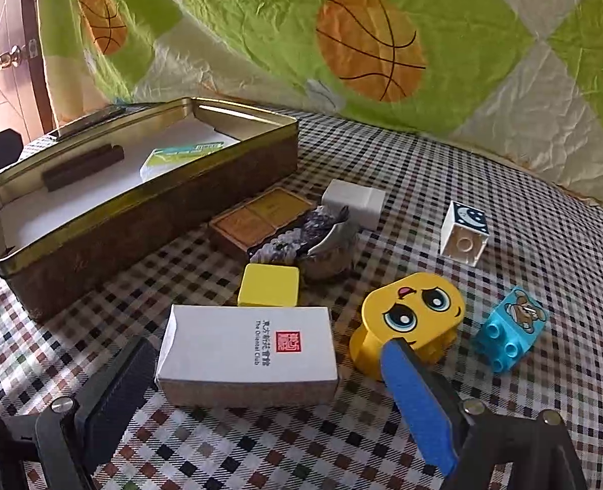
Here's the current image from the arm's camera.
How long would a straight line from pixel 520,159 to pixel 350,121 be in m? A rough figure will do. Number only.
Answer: 0.27
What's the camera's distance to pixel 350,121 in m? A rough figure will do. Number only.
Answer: 0.46
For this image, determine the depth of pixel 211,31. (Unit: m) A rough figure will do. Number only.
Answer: 0.41
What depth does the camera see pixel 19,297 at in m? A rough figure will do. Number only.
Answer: 0.13
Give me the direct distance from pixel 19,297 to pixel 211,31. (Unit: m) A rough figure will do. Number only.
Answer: 0.47
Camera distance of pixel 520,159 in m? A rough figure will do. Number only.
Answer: 0.37
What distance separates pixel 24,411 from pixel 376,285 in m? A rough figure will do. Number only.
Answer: 0.23
